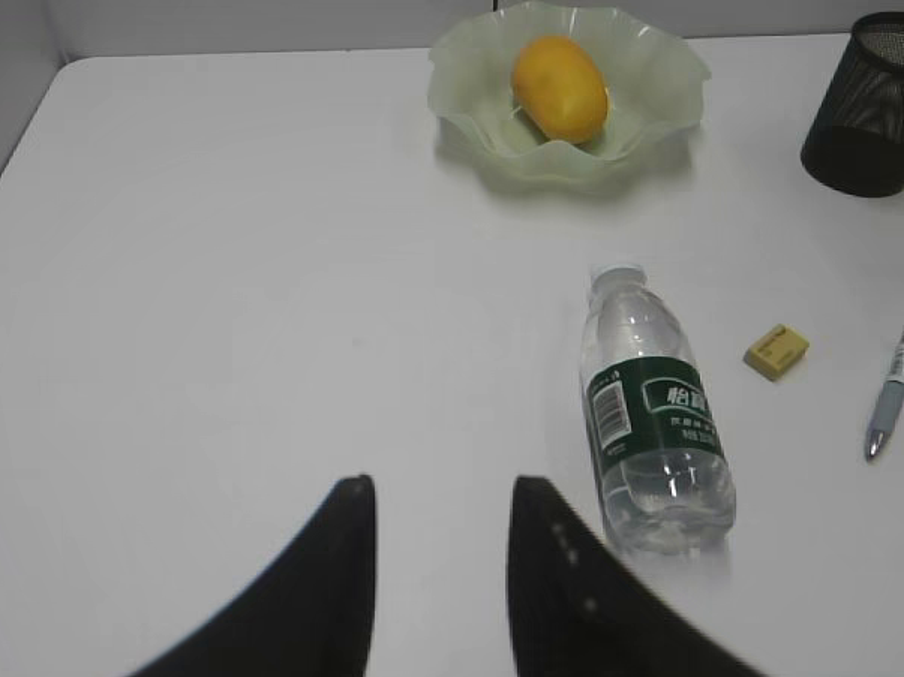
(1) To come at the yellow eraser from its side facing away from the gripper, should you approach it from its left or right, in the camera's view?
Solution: right
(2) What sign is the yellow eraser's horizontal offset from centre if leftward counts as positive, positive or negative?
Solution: negative
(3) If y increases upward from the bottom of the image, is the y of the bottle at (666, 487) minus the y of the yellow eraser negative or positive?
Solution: negative
